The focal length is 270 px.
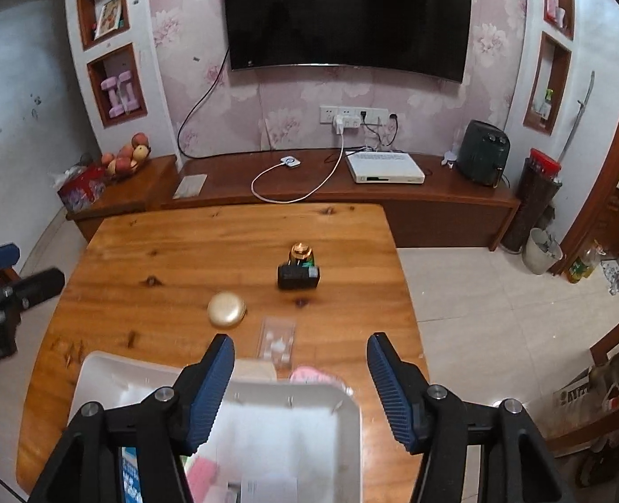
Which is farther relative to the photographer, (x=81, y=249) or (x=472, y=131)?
(x=81, y=249)

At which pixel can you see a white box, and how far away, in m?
(267,496), 0.174 m

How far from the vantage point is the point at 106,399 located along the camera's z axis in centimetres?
23.5

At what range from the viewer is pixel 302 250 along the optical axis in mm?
391

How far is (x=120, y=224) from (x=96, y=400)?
417mm

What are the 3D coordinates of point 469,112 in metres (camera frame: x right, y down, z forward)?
(0.848, -0.747, 1.147)

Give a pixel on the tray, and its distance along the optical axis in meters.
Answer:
(341, 442), 0.242 meters

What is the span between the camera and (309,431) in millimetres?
258

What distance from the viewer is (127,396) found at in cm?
26.6

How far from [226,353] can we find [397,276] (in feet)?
1.182

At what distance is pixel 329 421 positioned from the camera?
266mm

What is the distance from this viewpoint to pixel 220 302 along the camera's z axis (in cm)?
36.2

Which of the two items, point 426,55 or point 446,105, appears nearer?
point 426,55

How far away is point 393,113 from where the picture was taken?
1.187 meters

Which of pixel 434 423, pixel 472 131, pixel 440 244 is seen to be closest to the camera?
pixel 434 423

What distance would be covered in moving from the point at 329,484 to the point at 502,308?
127.1 centimetres

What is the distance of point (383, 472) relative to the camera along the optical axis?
0.222m

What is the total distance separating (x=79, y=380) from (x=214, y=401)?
269mm

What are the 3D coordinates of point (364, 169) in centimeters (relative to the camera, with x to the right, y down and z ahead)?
(23.3, -34.5, 110.5)
